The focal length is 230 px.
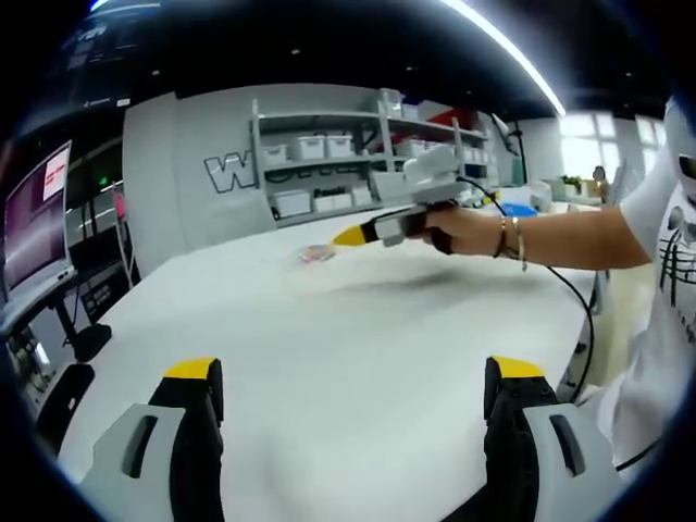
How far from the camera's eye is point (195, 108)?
184.7cm

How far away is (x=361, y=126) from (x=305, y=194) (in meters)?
1.333

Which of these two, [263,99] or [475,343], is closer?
[475,343]

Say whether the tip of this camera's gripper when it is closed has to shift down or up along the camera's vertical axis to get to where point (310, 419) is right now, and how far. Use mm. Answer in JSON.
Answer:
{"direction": "down", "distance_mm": 51}

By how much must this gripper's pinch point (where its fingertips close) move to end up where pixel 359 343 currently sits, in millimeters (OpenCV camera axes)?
(9, 23, 73)

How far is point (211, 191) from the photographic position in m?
2.215

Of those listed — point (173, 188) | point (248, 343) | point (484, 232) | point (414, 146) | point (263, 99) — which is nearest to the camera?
point (248, 343)

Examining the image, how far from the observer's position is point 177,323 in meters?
0.261

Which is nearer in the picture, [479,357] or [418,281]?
[479,357]

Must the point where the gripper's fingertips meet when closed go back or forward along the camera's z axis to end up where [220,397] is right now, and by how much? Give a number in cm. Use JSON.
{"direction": "back", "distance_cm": 4.1}

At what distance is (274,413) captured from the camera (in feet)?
0.411

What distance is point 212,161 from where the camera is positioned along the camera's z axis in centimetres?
215.0

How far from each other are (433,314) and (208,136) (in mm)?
2978

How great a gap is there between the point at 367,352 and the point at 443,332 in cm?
7.2

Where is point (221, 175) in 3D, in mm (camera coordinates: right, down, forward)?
(-1517, -994, 2241)

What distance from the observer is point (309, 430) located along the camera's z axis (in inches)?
4.41

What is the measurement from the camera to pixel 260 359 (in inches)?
7.32

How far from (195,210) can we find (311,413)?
2.761 metres

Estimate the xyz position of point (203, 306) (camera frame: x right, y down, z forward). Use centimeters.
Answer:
(-24.2, 7.4, 31.7)

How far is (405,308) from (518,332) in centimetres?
12.5

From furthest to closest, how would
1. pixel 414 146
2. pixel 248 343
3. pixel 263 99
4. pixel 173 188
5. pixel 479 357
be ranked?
pixel 414 146
pixel 263 99
pixel 173 188
pixel 248 343
pixel 479 357

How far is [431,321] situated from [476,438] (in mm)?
134

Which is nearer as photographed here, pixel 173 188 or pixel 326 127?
pixel 173 188

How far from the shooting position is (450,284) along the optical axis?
28.0cm

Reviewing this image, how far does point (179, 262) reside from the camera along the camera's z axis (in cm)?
75.9

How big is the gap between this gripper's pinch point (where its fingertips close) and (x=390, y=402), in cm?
5.0

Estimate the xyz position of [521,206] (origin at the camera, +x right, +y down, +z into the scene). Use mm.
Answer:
(486, -157, 515)
